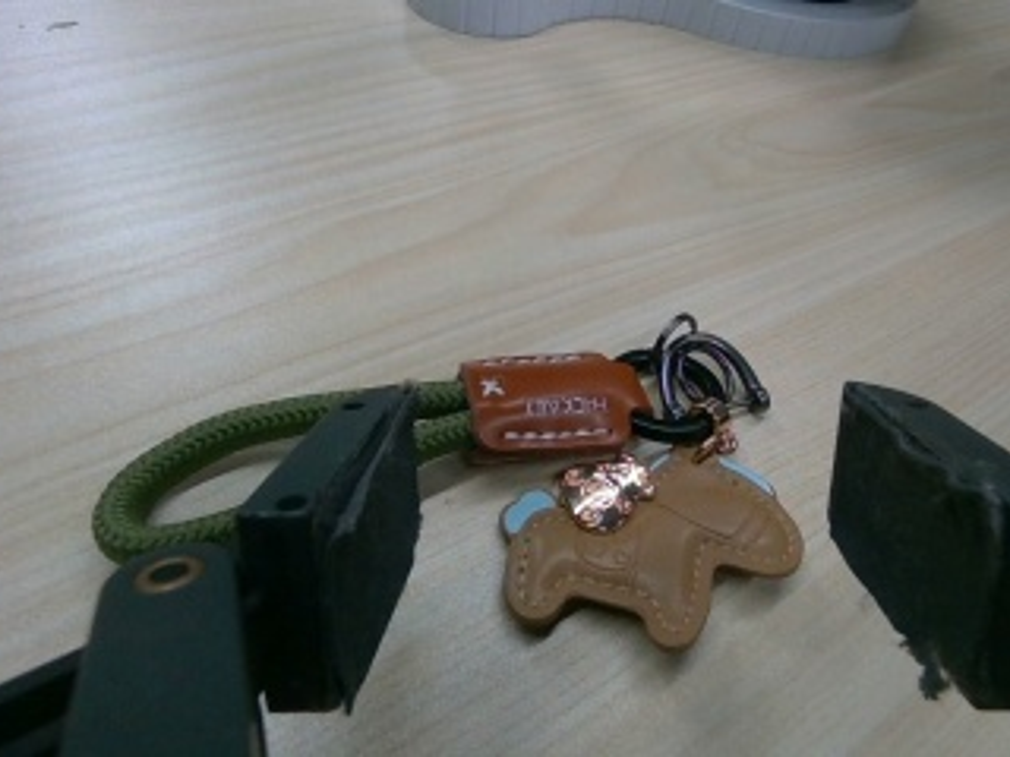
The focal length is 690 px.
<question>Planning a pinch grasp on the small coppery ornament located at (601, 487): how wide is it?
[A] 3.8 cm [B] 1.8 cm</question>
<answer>B</answer>
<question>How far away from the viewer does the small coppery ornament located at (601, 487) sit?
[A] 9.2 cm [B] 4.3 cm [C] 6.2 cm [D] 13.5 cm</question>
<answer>D</answer>
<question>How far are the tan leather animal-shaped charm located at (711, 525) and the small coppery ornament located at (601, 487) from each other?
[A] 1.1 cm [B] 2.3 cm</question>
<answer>B</answer>
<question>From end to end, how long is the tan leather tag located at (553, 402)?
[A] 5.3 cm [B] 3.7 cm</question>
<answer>B</answer>
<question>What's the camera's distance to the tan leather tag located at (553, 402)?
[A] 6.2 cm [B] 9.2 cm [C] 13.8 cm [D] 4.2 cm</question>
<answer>C</answer>
